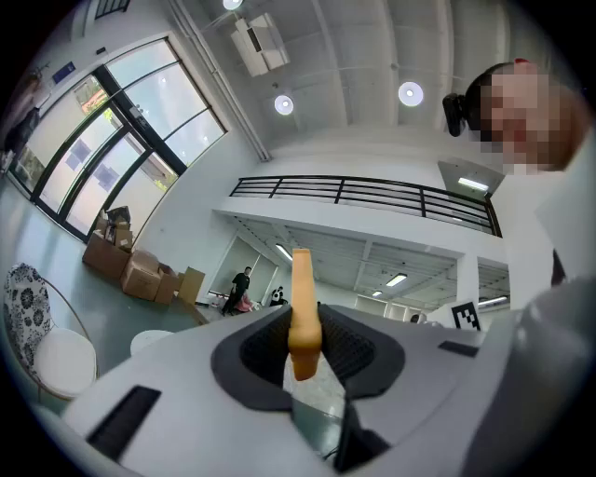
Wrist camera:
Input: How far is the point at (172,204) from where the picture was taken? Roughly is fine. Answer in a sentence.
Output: The distance from the camera to the point at (172,204) is 2.5 meters.
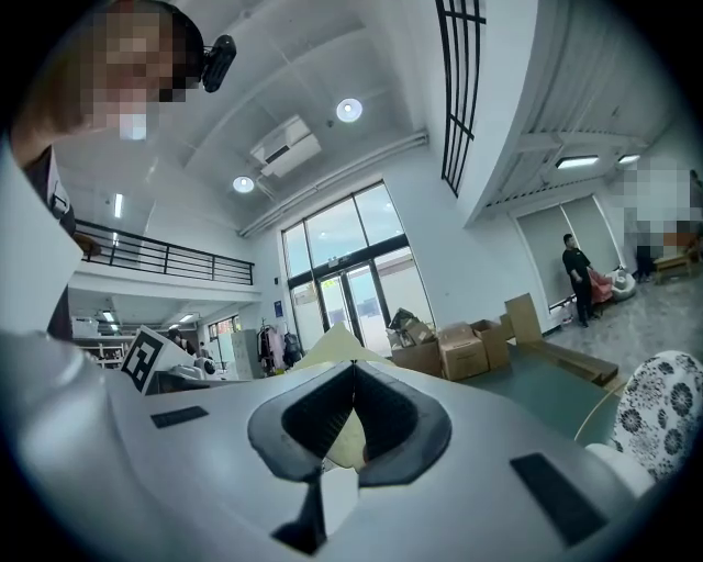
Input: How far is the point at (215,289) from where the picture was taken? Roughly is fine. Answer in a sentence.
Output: The distance from the camera to the point at (215,289) is 3.4 meters.
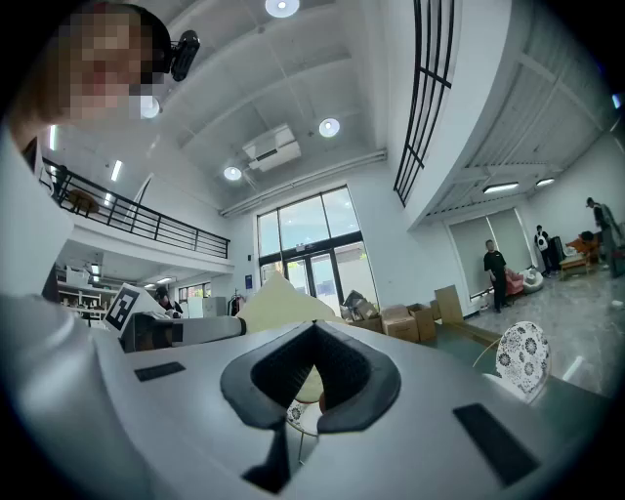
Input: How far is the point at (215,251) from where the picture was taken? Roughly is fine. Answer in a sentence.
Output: The distance from the camera to the point at (215,251) is 4.4 meters.
